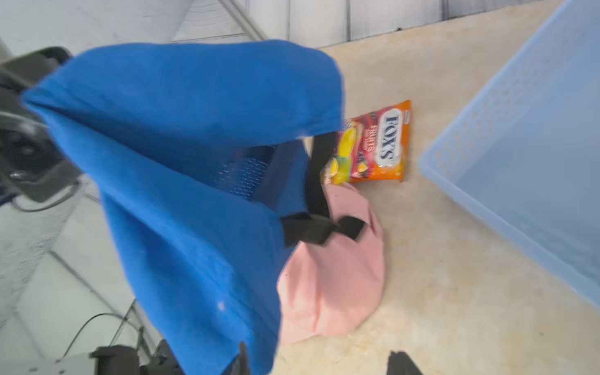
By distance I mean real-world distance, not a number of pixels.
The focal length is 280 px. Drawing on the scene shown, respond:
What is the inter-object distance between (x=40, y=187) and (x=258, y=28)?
71.7cm

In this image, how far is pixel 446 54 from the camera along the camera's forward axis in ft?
1.420

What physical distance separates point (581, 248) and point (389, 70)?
1.248 ft

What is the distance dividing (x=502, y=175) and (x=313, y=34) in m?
0.554

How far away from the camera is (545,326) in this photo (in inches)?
9.11

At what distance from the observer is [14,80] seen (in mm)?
155

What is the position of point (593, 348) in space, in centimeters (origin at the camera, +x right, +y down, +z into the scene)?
(24.9, 12.7, 20.7)

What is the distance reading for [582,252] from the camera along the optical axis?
23.3 centimetres

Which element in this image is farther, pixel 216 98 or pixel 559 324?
pixel 559 324

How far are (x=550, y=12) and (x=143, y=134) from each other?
502mm

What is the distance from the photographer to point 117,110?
0.389ft

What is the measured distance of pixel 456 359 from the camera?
26.6cm

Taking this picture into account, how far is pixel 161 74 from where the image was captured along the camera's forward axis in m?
0.121

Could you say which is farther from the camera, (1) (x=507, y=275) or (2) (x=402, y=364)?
(1) (x=507, y=275)

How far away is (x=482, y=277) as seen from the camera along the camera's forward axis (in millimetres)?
280

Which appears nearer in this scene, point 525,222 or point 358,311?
point 525,222

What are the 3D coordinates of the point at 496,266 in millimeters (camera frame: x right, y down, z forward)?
(211, 80, 275)

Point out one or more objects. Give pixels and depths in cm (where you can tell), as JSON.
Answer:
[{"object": "black strap", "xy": [318, 216]}, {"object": "pink cap", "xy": [330, 287], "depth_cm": 33.2}, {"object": "blue cap", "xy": [188, 152], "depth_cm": 13.4}]
